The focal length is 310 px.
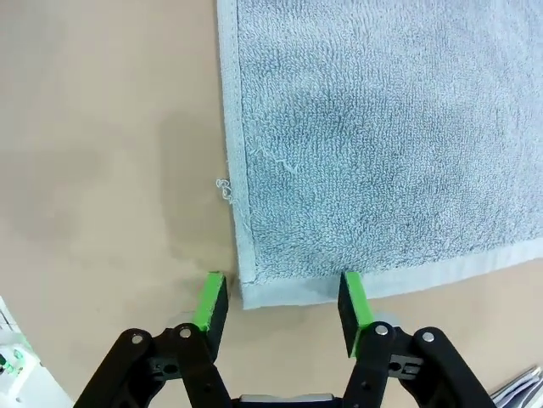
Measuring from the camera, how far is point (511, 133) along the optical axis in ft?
0.433

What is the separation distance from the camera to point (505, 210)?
151 millimetres

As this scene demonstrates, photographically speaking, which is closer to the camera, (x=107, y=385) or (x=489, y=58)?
(x=107, y=385)

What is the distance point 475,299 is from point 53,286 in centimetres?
27.4

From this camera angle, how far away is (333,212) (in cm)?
14.0

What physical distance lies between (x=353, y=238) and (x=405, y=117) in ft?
0.205

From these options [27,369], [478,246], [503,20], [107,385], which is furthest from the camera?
[27,369]

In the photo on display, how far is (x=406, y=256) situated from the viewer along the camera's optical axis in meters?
0.155

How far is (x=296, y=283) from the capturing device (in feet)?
0.506

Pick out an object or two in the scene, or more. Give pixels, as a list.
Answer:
- loose thread (226, 189)

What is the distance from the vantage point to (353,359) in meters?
0.185

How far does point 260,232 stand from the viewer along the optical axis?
5.53 inches

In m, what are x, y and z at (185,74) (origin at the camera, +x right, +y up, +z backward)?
(-0.034, 0.054, -0.111)

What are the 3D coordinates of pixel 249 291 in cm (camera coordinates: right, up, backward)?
(-1.2, -4.1, -15.4)

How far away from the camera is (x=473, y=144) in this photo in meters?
0.133

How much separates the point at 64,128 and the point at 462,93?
18.6cm

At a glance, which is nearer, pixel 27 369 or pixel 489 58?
pixel 489 58

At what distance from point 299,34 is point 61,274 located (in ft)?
0.554
